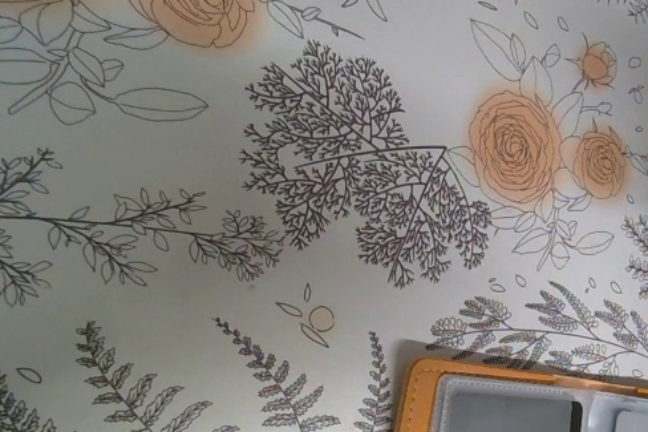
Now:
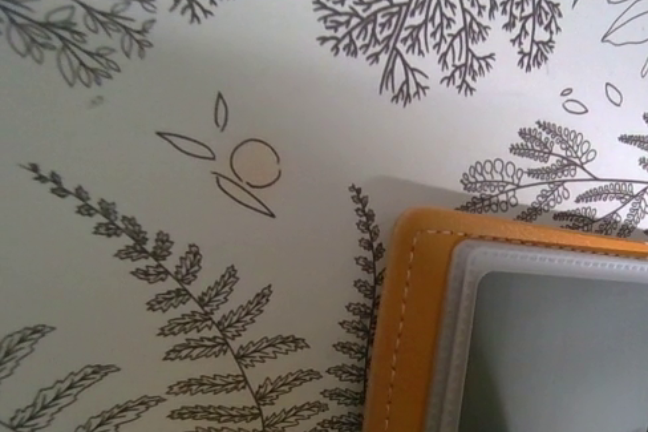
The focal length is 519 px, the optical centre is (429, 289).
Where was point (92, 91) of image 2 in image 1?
[249, 283]
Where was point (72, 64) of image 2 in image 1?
[242, 270]
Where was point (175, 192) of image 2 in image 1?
[280, 333]
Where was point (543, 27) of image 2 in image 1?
[478, 246]
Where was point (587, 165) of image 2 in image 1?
[506, 321]
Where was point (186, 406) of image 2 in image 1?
out of view
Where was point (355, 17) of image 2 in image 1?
[377, 245]
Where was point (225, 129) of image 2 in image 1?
[308, 301]
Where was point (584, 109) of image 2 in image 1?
[503, 289]
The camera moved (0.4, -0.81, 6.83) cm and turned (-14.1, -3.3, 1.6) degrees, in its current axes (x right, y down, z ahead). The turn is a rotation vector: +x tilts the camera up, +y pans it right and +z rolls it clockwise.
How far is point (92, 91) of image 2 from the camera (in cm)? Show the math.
Match in image 1: (249, 283)
Lens distortion: small
Corrected for the turn = (249, 283) rotated by (14.1, 3.3, -1.6) degrees = (275, 158)
Shift in x = 275 − 92 = 183 px
Pixels from centre = 275 − 429 = -154 px
Depth = (focal length × move right − pixels from centre × move ahead) ÷ shift = (519 × 0.4 − (-154) × 6.83) ÷ 183 = (207.6 − (-1051.82)) ÷ 183 = 1259.42 ÷ 183 = 6.9 cm
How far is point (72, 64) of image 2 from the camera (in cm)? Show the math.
Match in image 1: (242, 270)
Lens distortion: small
Corrected for the turn = (242, 270) rotated by (14.1, 3.3, -1.6) degrees = (266, 145)
Shift in x = 266 − 72 = 194 px
Pixels from centre = 266 − 429 = -163 px
Depth = (focal length × move right − pixels from centre × move ahead) ÷ shift = (519 × 0.4 − (-163) × 6.83) ÷ 194 = (207.6 − (-1113.29)) ÷ 194 = 1320.89 ÷ 194 = 6.8 cm
